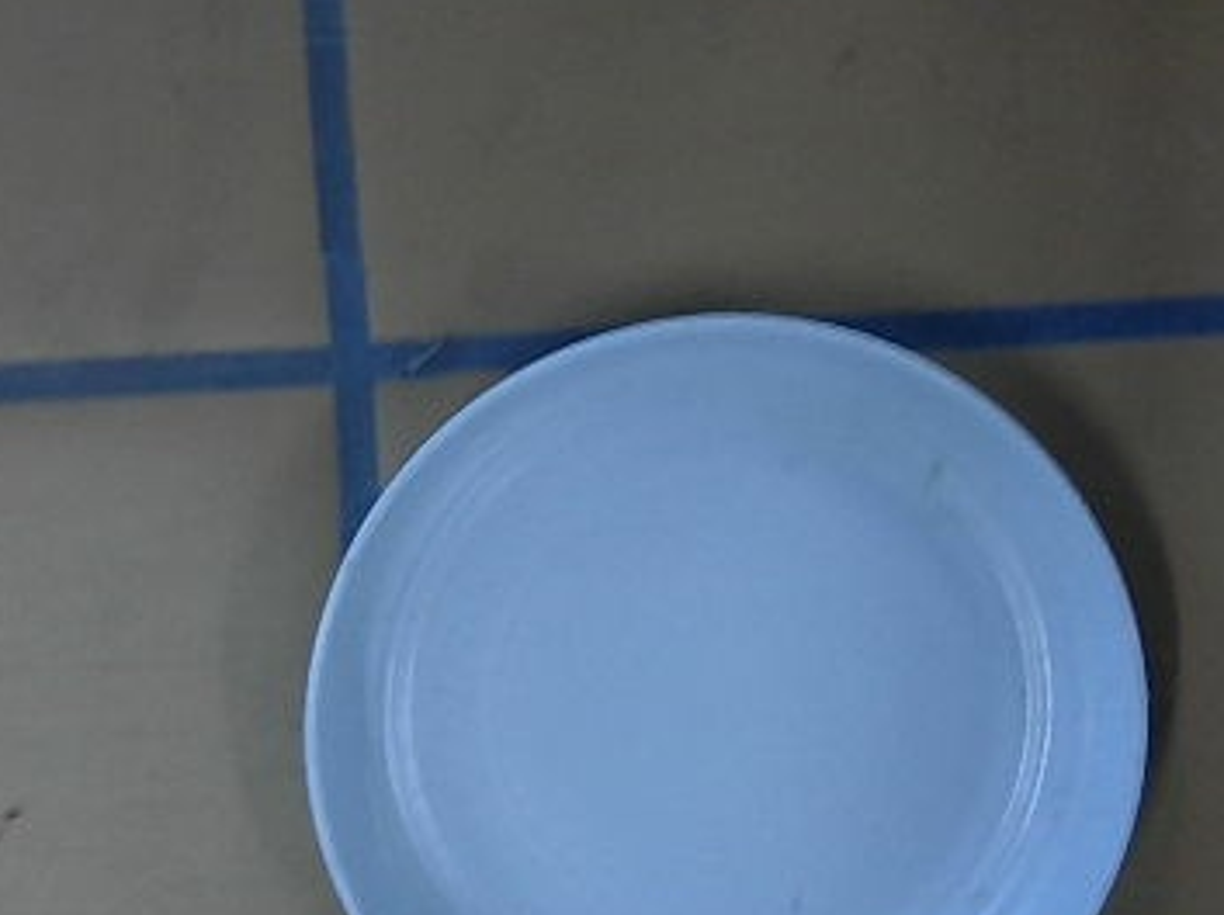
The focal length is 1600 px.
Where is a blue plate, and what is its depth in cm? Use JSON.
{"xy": [729, 698], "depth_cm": 40.6}
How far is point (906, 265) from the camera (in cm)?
39.6
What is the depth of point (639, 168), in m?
0.394
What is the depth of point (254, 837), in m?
0.415
